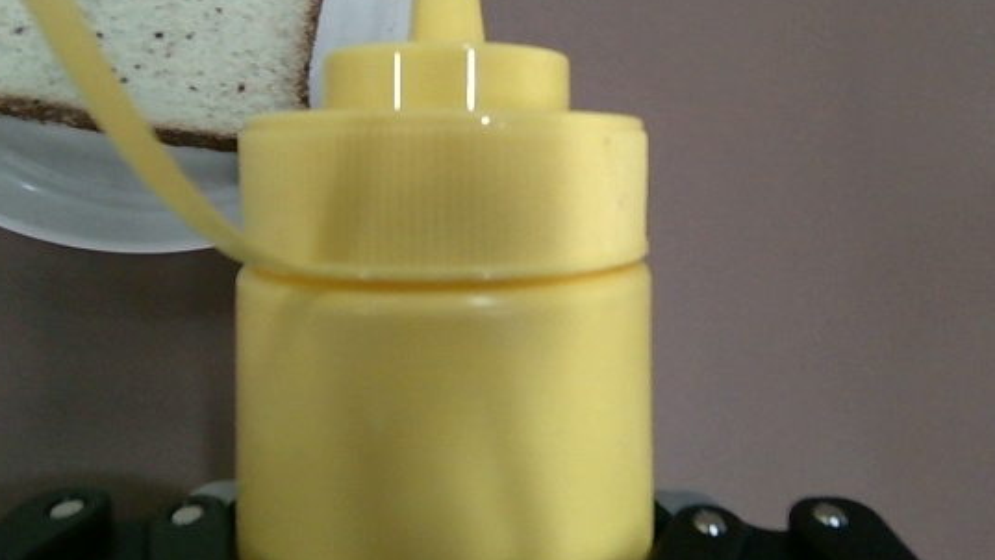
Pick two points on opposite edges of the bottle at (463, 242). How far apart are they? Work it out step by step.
Real size ≈ 5.0 cm
Edge pixels: (260, 242), (645, 242)
Apparent size = 645 - 260 = 385 px
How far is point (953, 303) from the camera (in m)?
0.329
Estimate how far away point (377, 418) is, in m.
0.082
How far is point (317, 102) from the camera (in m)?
0.255
